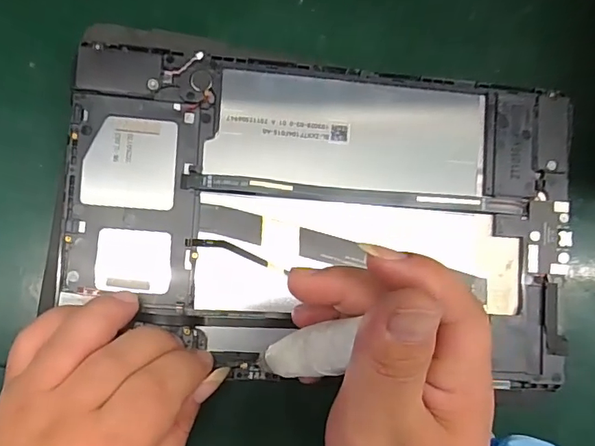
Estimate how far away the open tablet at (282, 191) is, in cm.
23.0
